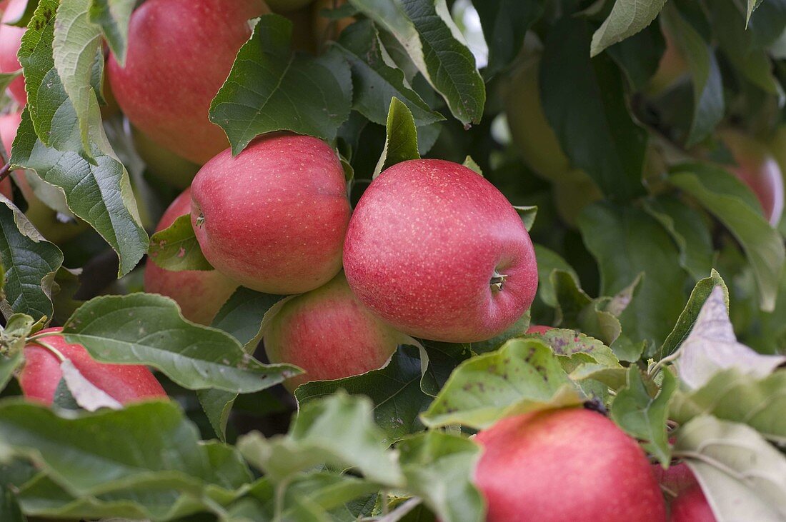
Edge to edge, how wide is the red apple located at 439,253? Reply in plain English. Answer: I'd put it at 7.7 cm.
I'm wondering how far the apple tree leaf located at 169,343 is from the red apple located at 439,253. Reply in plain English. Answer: About 10.7 cm, straight-line.
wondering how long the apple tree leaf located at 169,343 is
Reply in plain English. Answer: About 8.6 cm, I think.
